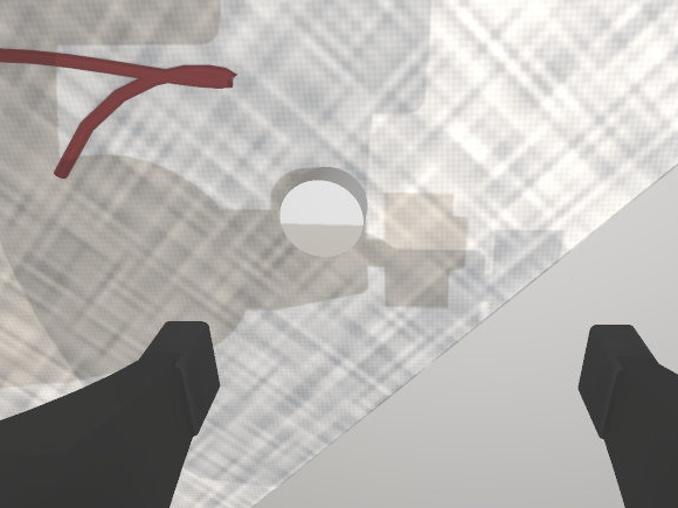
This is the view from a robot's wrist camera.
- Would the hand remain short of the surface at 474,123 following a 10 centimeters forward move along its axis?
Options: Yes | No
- No
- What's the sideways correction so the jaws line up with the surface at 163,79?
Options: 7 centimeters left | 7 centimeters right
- 7 centimeters left
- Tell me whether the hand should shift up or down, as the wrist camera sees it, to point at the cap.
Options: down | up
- up
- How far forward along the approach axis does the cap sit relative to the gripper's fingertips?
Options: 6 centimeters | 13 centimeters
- 6 centimeters
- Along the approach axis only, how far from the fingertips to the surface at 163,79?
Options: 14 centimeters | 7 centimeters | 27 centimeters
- 7 centimeters
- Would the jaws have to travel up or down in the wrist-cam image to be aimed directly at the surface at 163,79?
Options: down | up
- up
